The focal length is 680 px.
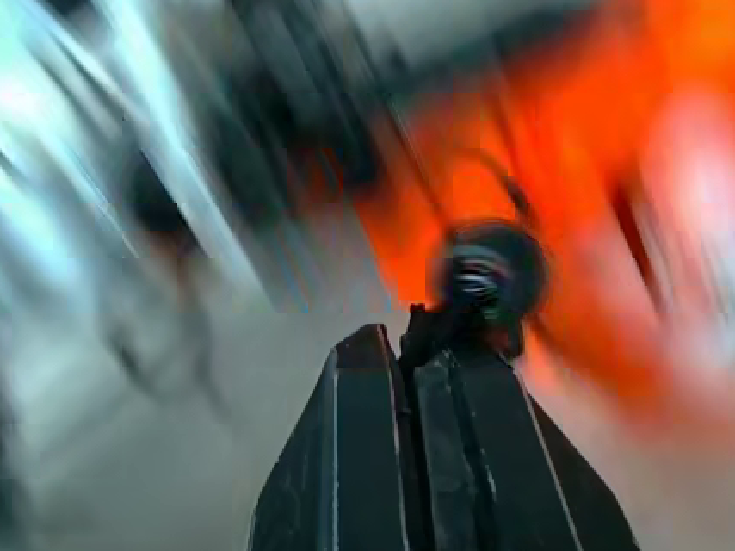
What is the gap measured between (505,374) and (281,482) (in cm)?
2.7

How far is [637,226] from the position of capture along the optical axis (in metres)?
0.186

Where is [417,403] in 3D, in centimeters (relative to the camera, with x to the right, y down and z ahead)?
(0.5, 1.4, 7.3)

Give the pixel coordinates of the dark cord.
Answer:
(481, 278)

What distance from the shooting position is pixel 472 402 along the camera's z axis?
0.071 metres

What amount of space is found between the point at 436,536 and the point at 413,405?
0.016 meters

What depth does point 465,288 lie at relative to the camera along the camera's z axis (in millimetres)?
89

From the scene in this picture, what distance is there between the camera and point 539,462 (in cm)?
6.5

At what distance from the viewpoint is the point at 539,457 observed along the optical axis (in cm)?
6.6

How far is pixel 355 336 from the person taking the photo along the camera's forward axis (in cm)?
8.7

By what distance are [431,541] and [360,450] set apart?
0.035ft

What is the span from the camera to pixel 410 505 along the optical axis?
6.1cm

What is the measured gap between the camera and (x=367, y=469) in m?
0.063

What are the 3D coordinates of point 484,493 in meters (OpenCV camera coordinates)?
(0.011, 0.020, 0.062)
